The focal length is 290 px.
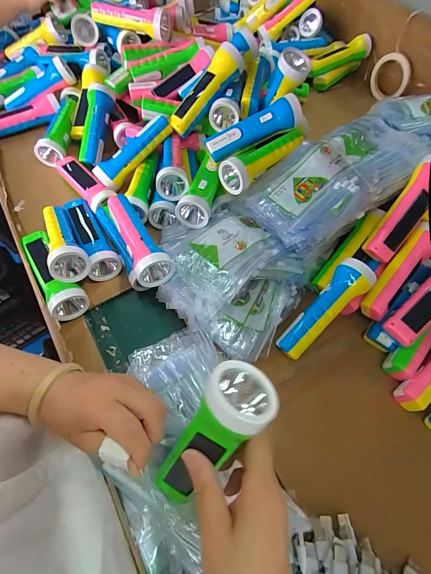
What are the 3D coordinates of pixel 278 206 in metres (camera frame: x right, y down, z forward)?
(0.097, -0.125, 0.452)

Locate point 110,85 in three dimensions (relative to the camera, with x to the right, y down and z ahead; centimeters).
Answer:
(-22.7, -43.5, 63.2)

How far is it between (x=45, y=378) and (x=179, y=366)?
15.9cm

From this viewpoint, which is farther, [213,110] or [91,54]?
[91,54]

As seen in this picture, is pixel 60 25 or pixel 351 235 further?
pixel 60 25

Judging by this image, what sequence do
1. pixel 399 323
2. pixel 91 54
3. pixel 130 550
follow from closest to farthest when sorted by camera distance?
pixel 130 550 → pixel 399 323 → pixel 91 54

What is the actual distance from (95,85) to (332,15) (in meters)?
0.607

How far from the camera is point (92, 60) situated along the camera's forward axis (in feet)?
2.170

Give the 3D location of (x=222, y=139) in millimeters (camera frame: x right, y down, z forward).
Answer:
(12, -243, 483)

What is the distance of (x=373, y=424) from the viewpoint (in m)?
0.413

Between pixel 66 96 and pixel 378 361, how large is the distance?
804 millimetres

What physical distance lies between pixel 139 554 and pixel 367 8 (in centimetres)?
114.0

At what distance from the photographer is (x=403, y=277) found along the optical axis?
1.390 ft

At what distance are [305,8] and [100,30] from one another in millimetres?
482

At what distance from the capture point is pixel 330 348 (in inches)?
17.62

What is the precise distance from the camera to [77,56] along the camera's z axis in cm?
64.6

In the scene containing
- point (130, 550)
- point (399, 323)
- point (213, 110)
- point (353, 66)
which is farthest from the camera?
point (353, 66)

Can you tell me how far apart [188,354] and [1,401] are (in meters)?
0.207

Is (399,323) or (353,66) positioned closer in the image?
(399,323)

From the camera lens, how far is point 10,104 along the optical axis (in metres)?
0.655

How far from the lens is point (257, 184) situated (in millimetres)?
477

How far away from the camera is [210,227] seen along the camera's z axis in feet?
1.543

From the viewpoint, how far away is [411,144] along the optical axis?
0.468 meters
